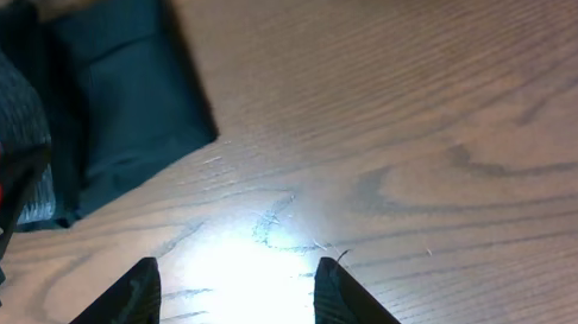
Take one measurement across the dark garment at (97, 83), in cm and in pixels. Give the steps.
Real size ≈ 16.1 cm
Edges: (83, 10), (119, 194)
Size in the image = √((119 - 83)² + (194 - 10)²) = 187 px
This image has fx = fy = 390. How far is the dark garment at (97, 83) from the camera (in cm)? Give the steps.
Distance = focal length · real size / size in the image = 390 · 16.1 / 187 = 33.6 cm
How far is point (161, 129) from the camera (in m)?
0.320
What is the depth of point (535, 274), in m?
0.293
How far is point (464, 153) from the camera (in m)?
0.295
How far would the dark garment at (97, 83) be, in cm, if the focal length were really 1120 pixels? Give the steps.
Distance = focal length · real size / size in the image = 1120 · 16.1 / 187 = 96.4 cm
